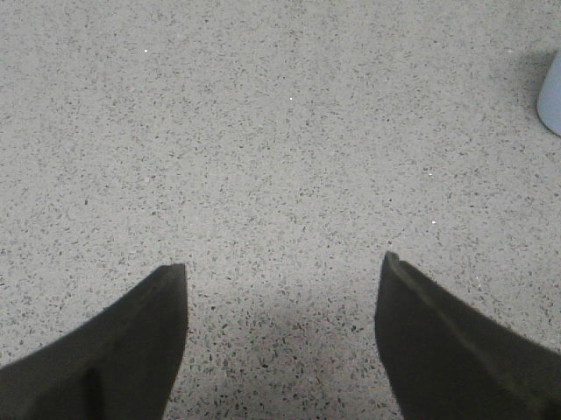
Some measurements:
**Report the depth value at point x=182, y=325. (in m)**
0.113 meters

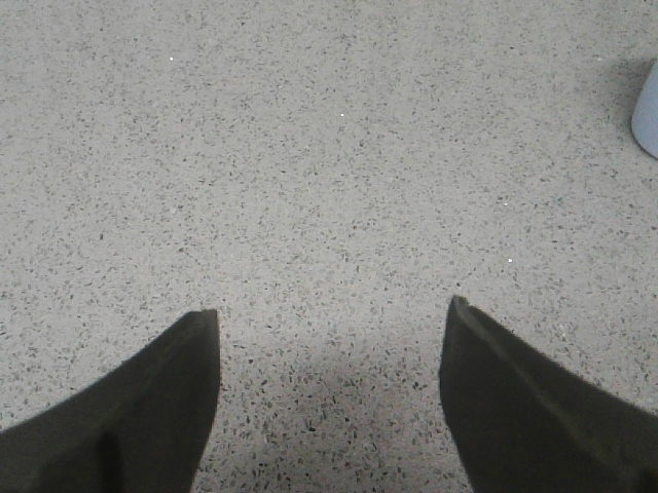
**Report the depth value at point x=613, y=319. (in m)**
0.275 meters

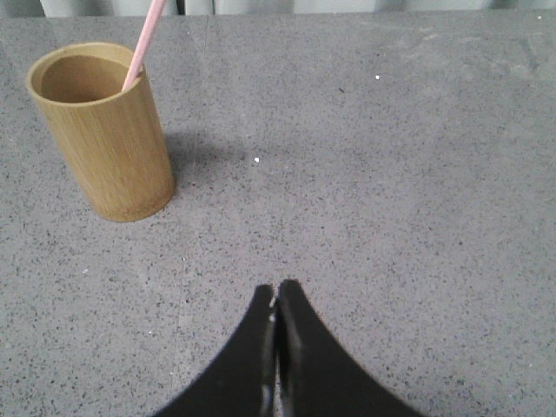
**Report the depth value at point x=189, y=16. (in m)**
0.616 meters

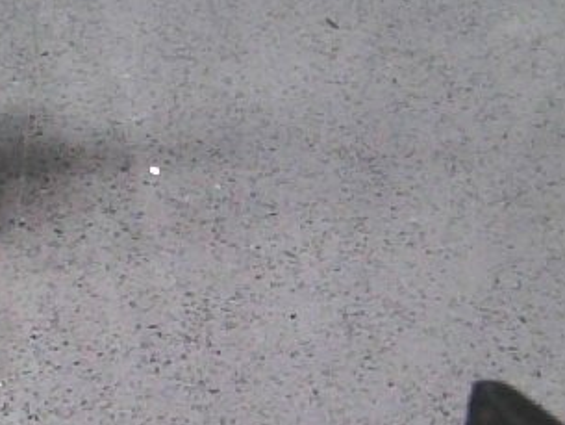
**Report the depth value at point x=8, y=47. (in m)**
0.487 meters

